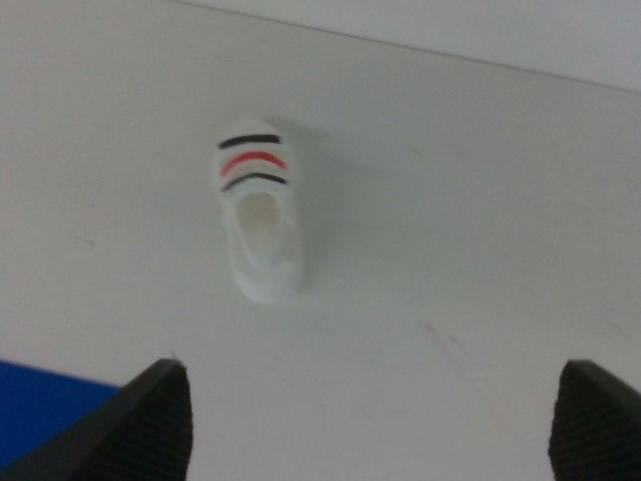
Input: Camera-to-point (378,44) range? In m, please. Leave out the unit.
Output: 0.477
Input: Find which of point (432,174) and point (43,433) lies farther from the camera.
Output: point (432,174)
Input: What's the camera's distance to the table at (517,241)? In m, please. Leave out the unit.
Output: 0.410
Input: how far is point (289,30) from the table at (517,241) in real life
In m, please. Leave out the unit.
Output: 0.238
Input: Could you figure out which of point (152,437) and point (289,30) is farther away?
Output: point (289,30)
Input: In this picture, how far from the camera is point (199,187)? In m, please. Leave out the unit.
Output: 0.426
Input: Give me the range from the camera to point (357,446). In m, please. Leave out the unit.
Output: 0.359
